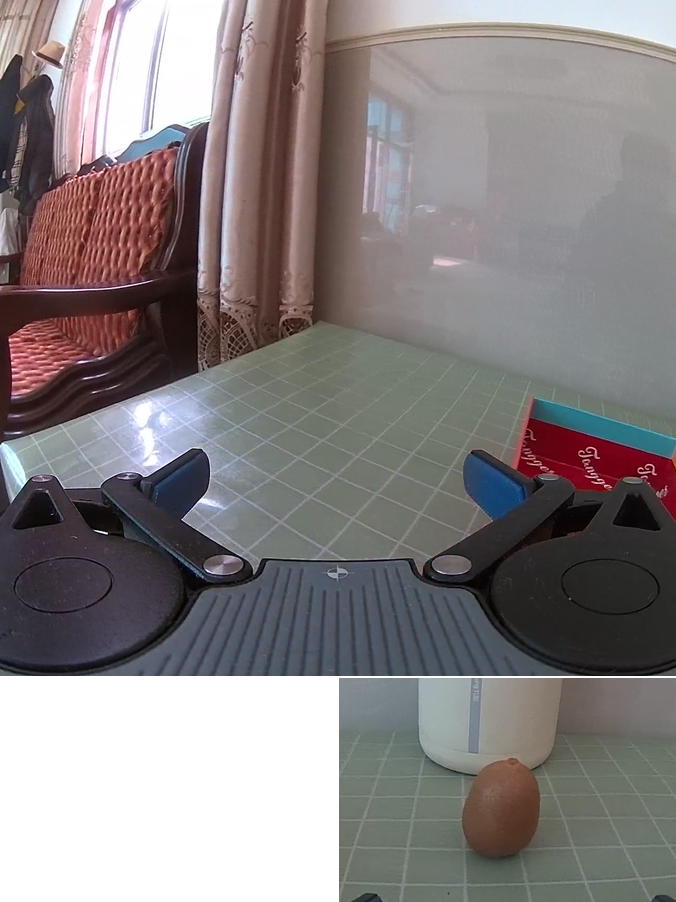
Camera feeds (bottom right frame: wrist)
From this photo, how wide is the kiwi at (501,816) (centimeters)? 4.5
